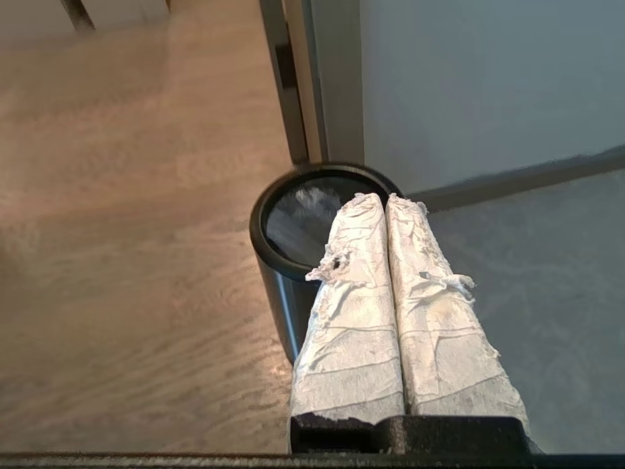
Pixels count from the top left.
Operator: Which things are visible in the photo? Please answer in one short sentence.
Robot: A cylindrical bin, two gripper fingers wrapped in worn tape, a door frame, a wall and the floor are visible.
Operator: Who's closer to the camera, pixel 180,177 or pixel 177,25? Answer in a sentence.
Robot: Pixel 180,177 sits closer.
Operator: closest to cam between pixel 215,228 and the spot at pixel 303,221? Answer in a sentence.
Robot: The spot at pixel 303,221 is closer to the camera.
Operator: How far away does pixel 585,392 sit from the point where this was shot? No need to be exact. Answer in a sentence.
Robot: It's 697 millimeters away.
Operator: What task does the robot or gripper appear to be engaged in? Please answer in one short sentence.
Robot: The gripper appears to be positioned over a bin, possibly to drop something in or to pick something up.
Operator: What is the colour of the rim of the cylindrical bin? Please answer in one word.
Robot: Black
